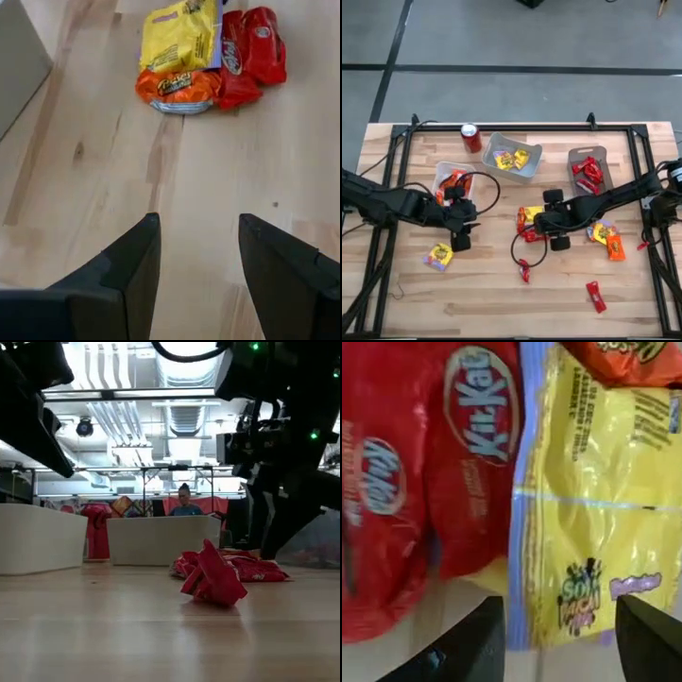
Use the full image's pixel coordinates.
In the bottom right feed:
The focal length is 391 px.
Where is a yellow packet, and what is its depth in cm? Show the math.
Location: (606, 517)
Edges: (590, 637), (612, 389)
Apparent size = sqrt((612 - 590)**2 + (637 - 389)**2) = 249 px
Real size ~ 7.3 cm
Depth = focal length * real size / apparent size = 391 * 7.3 / 249 = 11.5 cm
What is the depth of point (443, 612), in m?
0.125
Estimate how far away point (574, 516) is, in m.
0.109
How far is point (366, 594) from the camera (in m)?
0.104
